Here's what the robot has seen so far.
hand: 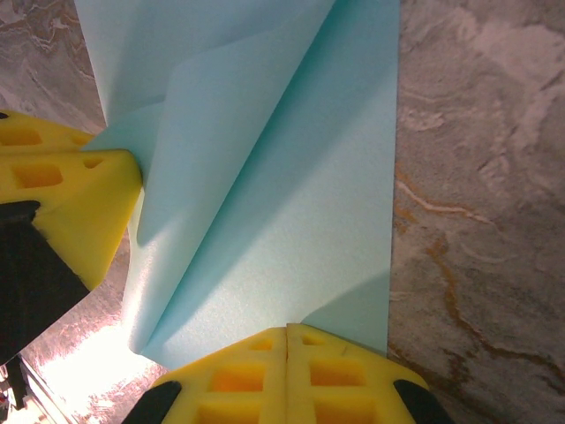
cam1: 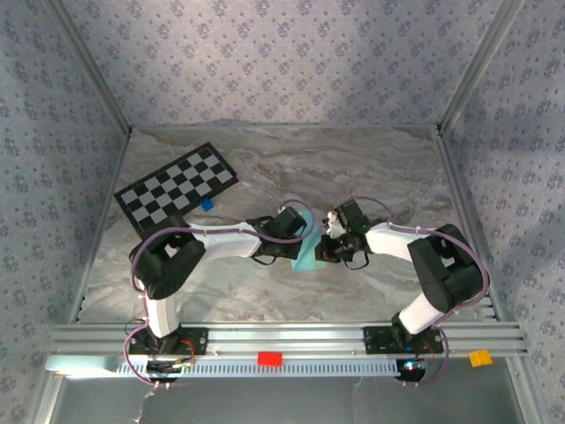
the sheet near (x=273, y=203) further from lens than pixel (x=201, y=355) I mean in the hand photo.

No.

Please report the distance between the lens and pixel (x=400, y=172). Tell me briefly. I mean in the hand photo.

Roughly 0.065m from the viewpoint.

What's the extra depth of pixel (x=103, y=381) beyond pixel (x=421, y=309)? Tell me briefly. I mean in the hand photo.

Estimated 0.124m.

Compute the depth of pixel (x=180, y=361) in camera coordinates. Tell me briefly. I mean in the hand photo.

0.131m or so.

